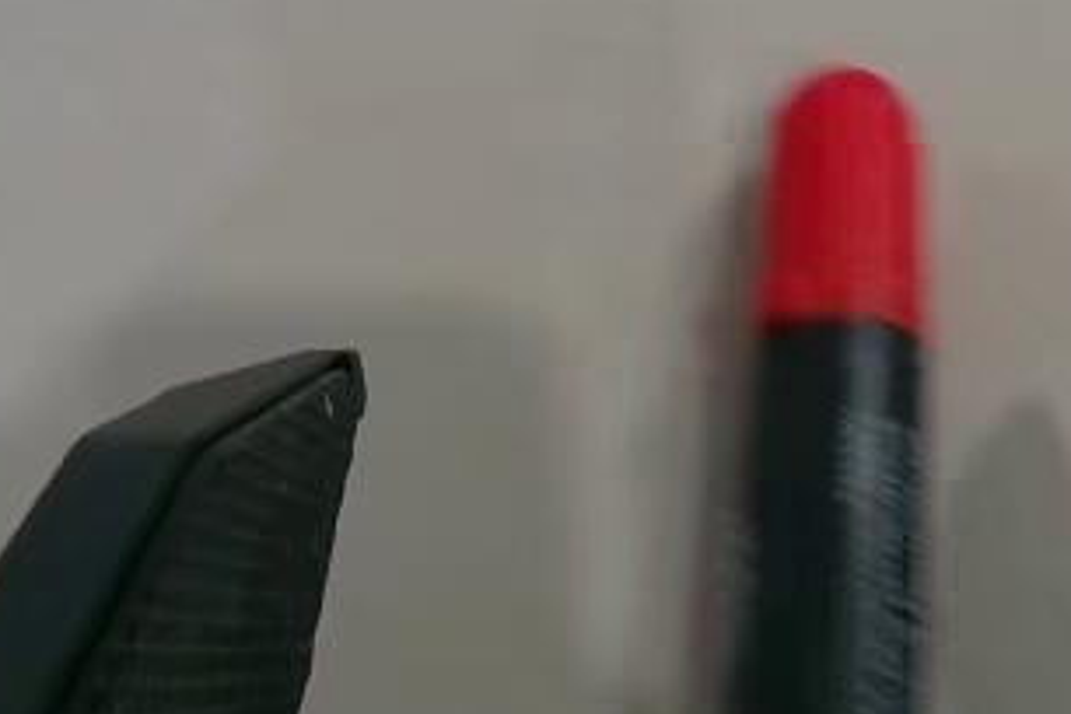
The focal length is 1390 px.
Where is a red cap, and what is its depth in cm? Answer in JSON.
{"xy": [848, 145], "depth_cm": 15.2}
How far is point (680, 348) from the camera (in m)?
0.16
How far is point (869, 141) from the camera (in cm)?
15.3
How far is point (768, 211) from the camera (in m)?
0.15
